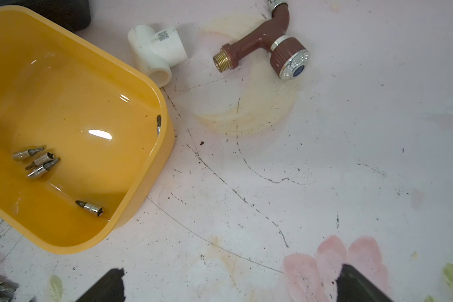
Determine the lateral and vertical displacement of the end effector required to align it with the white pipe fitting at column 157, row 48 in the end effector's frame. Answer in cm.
You'd move 8.0 centimetres left and 6.8 centimetres up.
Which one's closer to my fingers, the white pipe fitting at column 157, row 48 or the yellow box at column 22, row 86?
The closer one is the white pipe fitting.
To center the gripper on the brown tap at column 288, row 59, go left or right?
I'm going with right.
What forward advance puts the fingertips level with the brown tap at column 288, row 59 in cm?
19.0 centimetres.
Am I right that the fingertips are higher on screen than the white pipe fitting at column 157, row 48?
No.
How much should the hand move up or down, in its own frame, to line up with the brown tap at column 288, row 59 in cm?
Just 5.9 centimetres up.
